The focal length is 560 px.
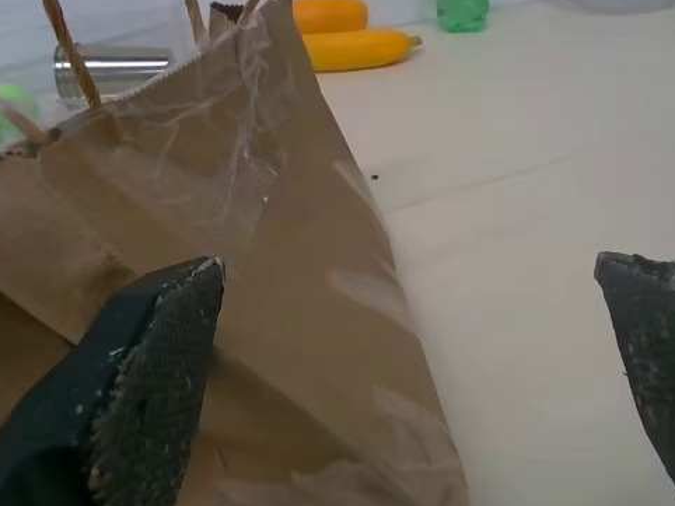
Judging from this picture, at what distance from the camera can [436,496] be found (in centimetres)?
15.0

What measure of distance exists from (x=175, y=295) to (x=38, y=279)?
0.027 m

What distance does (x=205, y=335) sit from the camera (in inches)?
3.73

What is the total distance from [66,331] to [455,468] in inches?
4.46

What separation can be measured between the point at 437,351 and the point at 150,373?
16.4 cm

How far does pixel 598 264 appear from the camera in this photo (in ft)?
0.330

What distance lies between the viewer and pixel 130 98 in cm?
12.7

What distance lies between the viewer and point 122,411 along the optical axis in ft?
0.215

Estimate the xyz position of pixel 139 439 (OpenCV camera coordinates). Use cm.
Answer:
(-2.4, 2.2, 6.9)

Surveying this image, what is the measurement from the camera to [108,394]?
0.208 feet

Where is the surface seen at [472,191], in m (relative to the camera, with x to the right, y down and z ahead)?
(0.083, -0.038, 0.336)

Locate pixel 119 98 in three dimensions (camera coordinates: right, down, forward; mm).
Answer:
(-48, -35, 124)

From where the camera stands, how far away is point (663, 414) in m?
0.081

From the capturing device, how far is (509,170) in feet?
1.160

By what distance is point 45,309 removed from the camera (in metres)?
0.092

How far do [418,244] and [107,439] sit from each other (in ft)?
0.783
